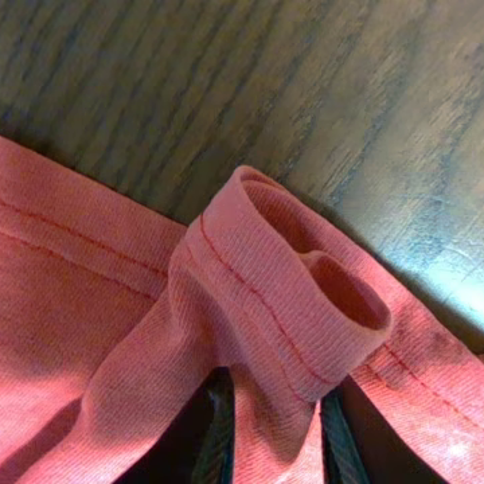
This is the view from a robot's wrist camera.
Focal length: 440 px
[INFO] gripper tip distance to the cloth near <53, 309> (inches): 2.0
